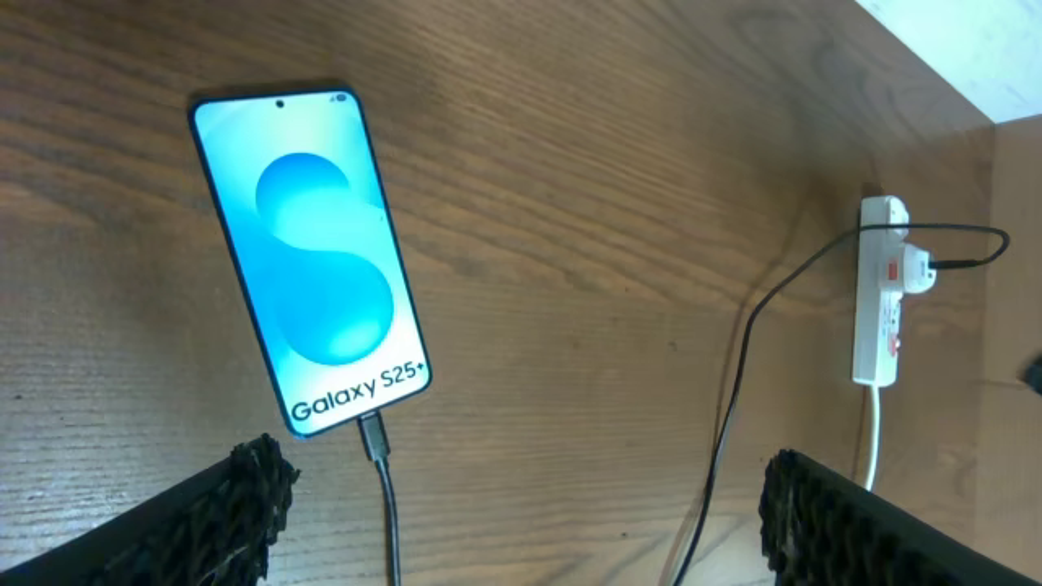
<question>longest dimension the phone located at (284, 145)
I need it in inches.</question>
<answer>6.1</answer>
<question>Let's figure out how wide the phone located at (284, 145) is. I need it in inches.</question>
<answer>2.9</answer>
<question>Give me the depth of the phone located at (284, 145). I need it in inches.</question>
<answer>9.4</answer>
